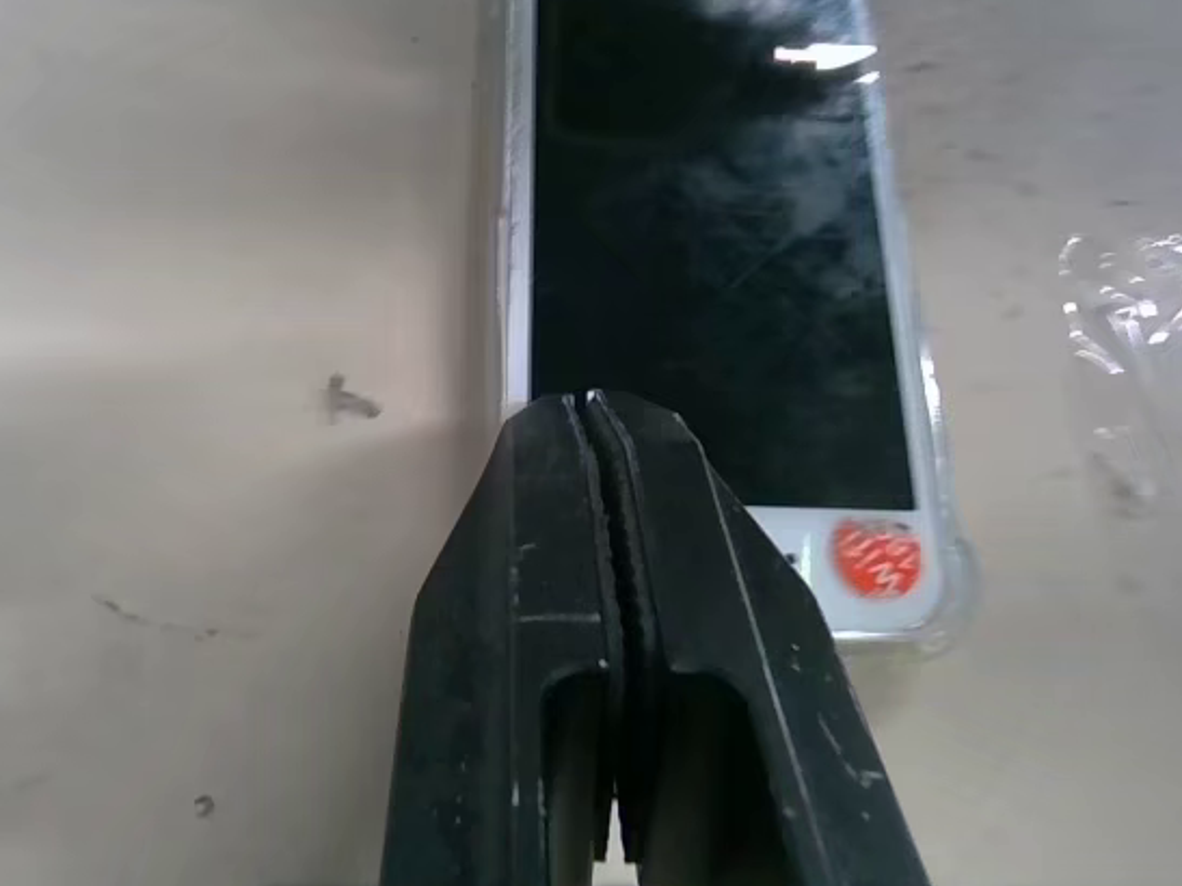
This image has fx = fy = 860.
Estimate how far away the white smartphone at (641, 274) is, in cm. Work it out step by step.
Real size ≈ 5.9 cm
Edge pixels: (495, 298), (905, 233)
Apparent size = √((905 - 495)² + (298 - 233)²) = 415 px
Distance = focal length × real size / apparent size = 860 × 5.9 / 415 = 12.2 cm
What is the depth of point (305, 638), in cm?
10.4
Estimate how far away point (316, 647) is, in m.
0.10
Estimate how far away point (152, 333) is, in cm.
11.8
